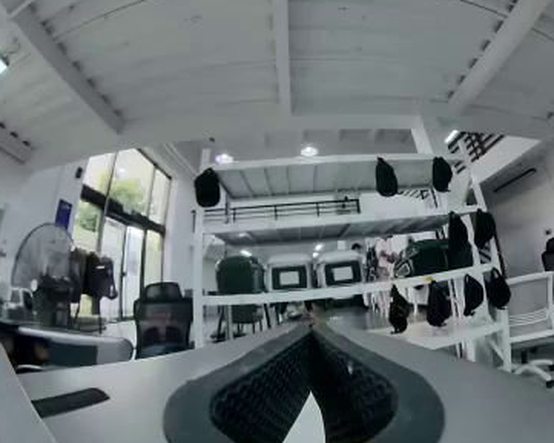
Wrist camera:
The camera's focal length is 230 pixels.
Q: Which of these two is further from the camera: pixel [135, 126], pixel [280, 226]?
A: pixel [135, 126]
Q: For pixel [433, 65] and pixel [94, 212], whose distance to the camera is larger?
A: pixel [94, 212]
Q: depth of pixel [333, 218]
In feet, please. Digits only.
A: 4.4
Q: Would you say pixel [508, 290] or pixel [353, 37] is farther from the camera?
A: pixel [353, 37]
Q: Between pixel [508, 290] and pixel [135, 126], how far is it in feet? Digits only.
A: 12.5
